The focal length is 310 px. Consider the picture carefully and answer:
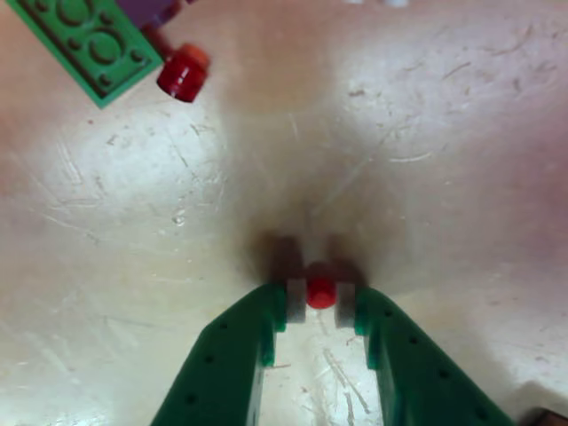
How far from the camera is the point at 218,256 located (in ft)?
0.19

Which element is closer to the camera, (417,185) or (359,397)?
(417,185)

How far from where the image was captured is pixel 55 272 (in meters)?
0.06

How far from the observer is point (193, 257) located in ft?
0.19

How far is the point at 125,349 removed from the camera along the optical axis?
2.62 inches

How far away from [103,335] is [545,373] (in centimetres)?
10.2

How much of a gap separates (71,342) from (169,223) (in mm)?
37

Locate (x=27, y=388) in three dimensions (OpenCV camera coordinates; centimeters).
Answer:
(-6.0, 4.1, 7.1)

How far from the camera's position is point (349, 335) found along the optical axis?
0.07m

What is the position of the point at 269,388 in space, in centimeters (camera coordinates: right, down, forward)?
(-0.3, 4.0, 7.3)

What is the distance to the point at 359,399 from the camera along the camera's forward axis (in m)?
0.07

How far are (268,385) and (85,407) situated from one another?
4.5 cm

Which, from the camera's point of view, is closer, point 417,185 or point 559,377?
point 417,185

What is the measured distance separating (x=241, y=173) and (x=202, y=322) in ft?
0.11

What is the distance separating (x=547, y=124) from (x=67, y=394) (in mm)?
112

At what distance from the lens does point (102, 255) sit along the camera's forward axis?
0.06 m

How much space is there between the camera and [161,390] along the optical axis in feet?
0.24

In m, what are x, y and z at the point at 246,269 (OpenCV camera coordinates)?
(-0.007, 0.010, 0.059)

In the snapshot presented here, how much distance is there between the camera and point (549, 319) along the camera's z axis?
65 millimetres
